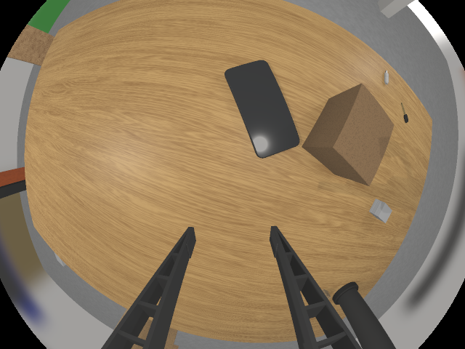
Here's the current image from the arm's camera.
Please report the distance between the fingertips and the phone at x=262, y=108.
The fingertips are 19.2 cm from the phone at x=262, y=108.
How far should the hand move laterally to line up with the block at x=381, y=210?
31.4 cm to the right, approximately.
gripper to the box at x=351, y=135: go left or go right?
Should be right.
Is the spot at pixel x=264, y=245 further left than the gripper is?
nope
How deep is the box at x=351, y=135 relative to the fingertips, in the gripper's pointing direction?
Roughly 6.7 cm ahead of the tips.
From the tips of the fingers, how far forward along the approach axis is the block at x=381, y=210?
11.0 cm or so.
